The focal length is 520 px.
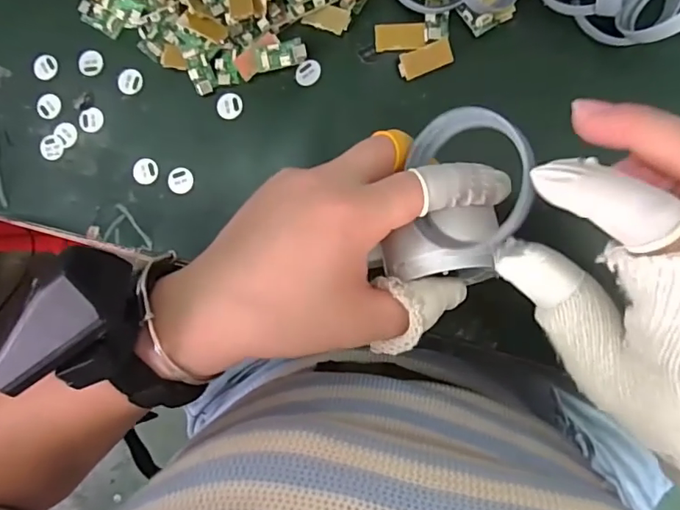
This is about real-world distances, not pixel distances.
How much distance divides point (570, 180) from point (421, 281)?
87 millimetres

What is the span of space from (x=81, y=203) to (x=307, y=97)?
6.62 inches

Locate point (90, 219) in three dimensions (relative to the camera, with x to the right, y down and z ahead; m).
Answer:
(-0.169, -0.024, 0.347)

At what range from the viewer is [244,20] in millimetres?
323

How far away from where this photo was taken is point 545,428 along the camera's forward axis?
0.317m

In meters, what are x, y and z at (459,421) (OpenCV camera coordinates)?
(0.073, 0.102, 0.320)

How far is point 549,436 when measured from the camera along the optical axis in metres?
0.311

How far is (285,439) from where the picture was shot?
215mm

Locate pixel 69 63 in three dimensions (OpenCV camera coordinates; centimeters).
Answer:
(-18.9, -13.3, 35.6)

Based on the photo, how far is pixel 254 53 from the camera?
33.0cm

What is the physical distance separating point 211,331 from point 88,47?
25.4 centimetres

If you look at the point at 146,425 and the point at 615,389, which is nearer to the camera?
the point at 615,389

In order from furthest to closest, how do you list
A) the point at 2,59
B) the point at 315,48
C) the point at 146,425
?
the point at 146,425 > the point at 2,59 > the point at 315,48

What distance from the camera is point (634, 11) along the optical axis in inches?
12.10

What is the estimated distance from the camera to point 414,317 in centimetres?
22.5

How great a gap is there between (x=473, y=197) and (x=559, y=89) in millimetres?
139

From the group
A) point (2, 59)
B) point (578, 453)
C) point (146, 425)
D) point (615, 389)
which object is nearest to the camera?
point (615, 389)

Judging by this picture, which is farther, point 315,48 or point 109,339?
point 315,48

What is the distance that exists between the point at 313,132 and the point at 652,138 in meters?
0.204

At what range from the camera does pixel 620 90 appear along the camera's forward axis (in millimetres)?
317

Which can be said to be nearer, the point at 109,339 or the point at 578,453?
the point at 109,339

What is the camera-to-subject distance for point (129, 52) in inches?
13.83

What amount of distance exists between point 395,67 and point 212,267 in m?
0.177
